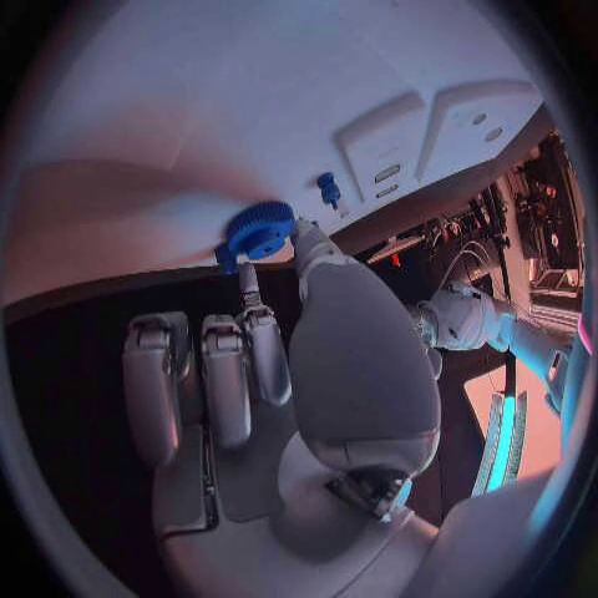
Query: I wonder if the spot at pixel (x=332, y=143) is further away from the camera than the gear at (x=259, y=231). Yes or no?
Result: no
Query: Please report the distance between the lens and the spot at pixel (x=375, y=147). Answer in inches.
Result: Approximately 3.1 in.
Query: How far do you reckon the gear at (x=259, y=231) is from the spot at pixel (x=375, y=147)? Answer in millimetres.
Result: The distance is about 93 mm.
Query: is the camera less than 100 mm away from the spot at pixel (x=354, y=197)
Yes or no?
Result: no
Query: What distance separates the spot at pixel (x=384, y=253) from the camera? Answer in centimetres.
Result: 137.8 cm, roughly.
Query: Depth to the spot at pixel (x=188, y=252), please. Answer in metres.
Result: Close to 0.128 m.
